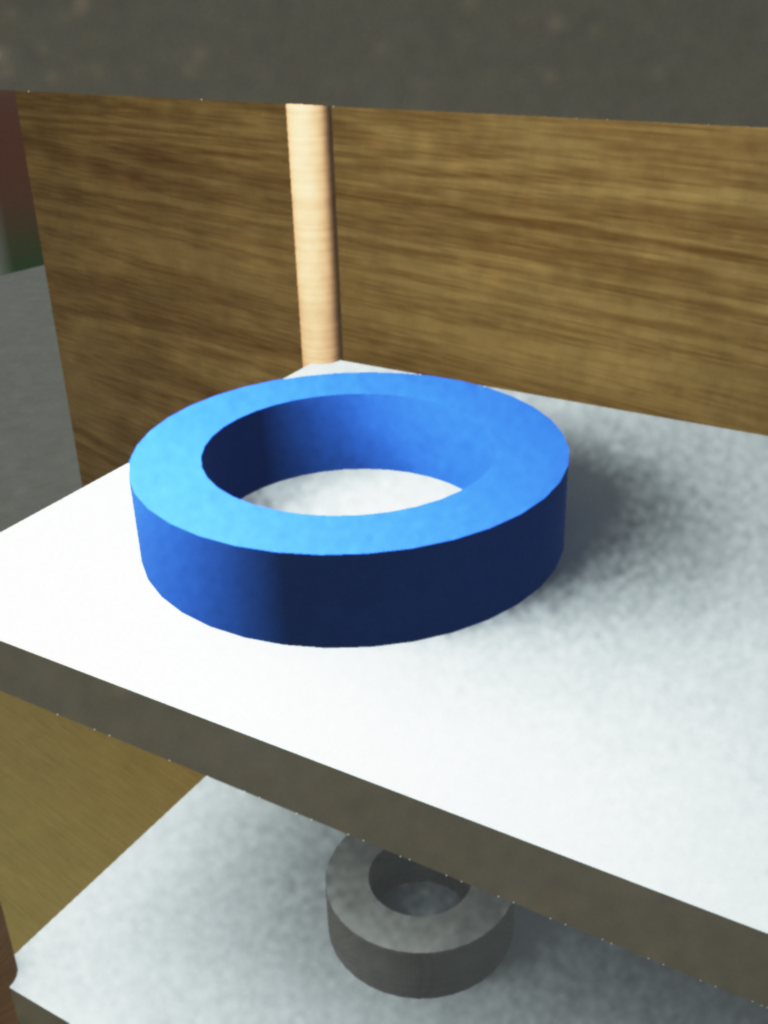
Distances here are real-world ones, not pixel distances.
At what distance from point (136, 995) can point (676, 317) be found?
0.619 meters

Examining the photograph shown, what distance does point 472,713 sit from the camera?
0.222 metres

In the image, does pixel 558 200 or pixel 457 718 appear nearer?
pixel 457 718

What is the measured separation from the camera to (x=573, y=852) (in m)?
0.188

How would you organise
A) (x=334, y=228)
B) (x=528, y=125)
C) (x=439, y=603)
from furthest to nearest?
(x=528, y=125) > (x=334, y=228) > (x=439, y=603)

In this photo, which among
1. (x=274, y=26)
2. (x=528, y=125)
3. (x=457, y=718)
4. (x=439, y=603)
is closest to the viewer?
(x=274, y=26)

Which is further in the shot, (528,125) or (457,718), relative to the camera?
(528,125)

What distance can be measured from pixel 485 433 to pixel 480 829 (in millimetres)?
126

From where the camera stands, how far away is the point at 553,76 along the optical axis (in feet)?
0.439

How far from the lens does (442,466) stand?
0.316 meters

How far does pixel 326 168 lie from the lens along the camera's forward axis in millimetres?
380

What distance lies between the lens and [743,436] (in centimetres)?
34.1

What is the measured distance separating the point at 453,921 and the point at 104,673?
0.144 m

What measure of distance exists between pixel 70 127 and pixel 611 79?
118.9 cm

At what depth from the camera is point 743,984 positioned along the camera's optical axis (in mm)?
178

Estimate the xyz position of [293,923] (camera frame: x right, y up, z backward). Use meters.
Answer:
(-0.029, -0.130, -0.347)

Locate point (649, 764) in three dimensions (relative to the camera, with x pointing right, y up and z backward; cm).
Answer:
(5.0, -4.8, -20.7)

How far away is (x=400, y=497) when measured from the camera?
310 mm

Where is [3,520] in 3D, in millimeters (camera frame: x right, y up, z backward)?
(-964, -22, -2776)

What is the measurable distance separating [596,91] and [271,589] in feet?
0.449

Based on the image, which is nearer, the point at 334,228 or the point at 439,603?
the point at 439,603

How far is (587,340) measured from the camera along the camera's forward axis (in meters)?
0.853

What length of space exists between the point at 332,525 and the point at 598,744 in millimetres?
75
